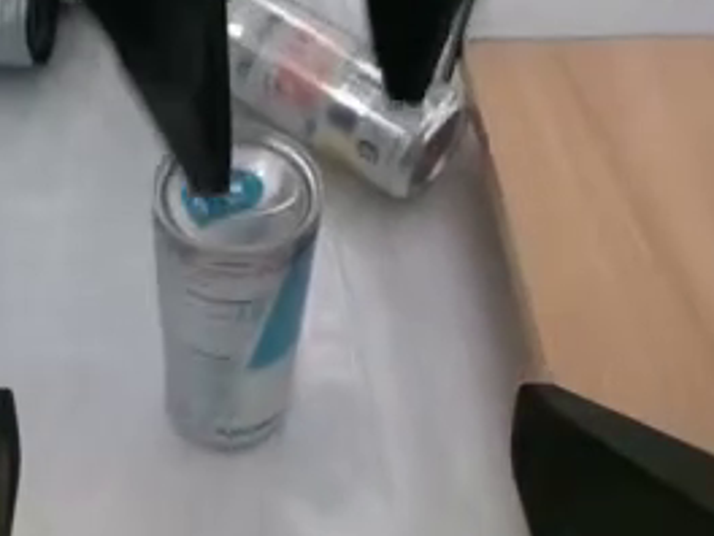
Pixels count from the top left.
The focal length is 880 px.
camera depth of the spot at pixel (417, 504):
35.3 cm.
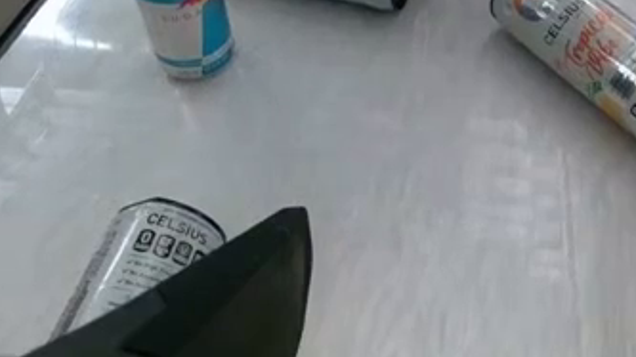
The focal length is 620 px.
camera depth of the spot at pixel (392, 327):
31.8 cm.
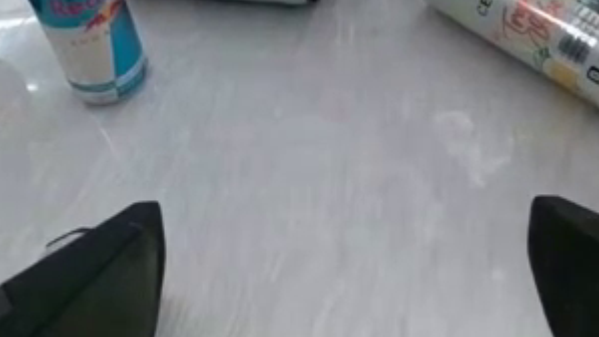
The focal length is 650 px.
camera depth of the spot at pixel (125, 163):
38.6 cm.
